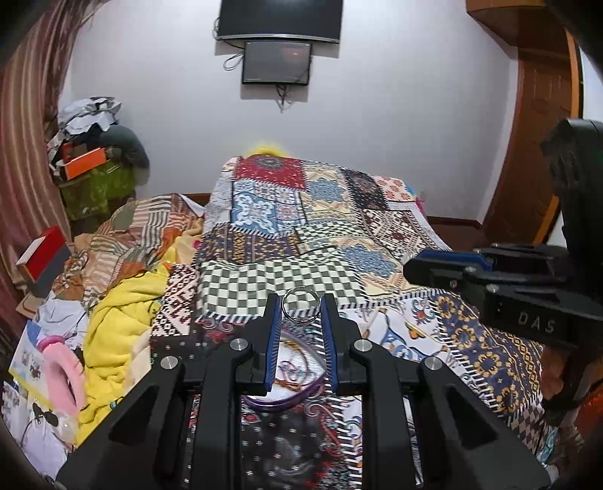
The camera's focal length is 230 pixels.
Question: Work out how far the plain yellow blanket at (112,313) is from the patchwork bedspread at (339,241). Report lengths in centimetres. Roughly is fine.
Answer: 49

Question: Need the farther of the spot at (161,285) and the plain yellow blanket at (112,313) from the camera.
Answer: spot at (161,285)

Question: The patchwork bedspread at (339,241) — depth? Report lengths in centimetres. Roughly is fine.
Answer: 51

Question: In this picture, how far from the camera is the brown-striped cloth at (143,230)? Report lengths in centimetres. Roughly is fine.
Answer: 77

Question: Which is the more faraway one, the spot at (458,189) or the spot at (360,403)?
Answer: spot at (458,189)

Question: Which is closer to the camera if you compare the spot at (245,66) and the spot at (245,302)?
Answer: spot at (245,302)

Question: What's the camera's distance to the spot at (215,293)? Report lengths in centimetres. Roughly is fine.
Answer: 32

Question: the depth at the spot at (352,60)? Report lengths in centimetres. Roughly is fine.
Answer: 109

